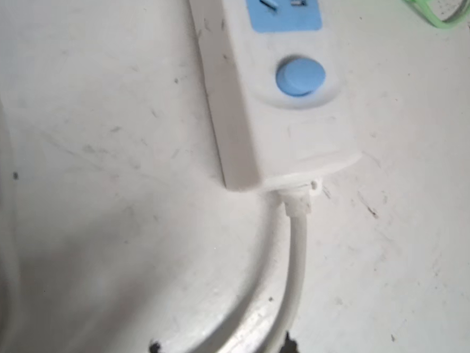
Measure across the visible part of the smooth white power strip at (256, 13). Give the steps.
Physical span ≈ 4.9 cm
Edges: (195, 26), (319, 1)
Apparent span = sqrt((319 - 195)^2 + (26 - 1)^2) = 126 px
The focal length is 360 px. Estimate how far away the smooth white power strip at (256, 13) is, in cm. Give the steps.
Depth = focal length * physical span / apparent span = 360 * 4.9 / 126 = 14.0 cm
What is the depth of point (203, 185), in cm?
14.3
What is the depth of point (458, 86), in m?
0.224
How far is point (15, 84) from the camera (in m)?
0.118
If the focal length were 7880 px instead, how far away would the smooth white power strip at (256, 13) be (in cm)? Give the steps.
Depth = focal length * physical span / apparent span = 7880 * 4.9 / 126 = 306.4 cm
